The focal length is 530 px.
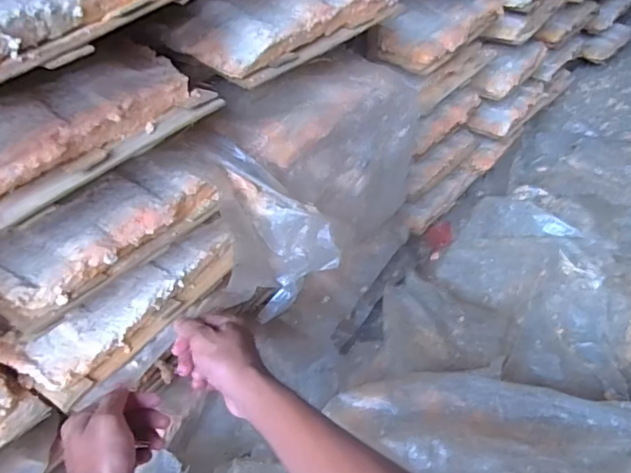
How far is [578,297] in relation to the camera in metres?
0.80

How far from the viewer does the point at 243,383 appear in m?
0.42

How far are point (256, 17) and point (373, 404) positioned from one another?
44.3 cm

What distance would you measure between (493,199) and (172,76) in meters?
0.71

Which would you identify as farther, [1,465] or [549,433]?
[549,433]

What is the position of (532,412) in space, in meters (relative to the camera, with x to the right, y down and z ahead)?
(0.258, 0.208, 0.590)

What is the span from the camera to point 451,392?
61.6 cm

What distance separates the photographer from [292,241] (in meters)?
0.51

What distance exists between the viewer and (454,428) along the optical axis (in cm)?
59.4

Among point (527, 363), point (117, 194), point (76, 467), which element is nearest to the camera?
point (76, 467)

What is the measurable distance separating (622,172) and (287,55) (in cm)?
85.6

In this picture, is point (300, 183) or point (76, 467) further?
point (300, 183)

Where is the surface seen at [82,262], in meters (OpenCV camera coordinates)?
(-0.177, 0.021, 0.430)

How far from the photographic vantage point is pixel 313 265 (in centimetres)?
51.4

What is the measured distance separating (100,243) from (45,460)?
0.20 m

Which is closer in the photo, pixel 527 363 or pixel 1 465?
pixel 1 465

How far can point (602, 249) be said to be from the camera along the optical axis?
876mm

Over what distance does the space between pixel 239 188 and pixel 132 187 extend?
0.09m

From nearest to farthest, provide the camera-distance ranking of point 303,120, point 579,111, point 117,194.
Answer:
point 117,194 → point 303,120 → point 579,111

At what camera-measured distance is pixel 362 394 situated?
0.64 metres

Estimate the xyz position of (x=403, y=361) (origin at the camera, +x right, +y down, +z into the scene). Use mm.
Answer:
(116, 162, 667)

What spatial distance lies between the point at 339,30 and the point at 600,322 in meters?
0.61

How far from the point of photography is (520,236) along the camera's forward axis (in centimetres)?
89.7
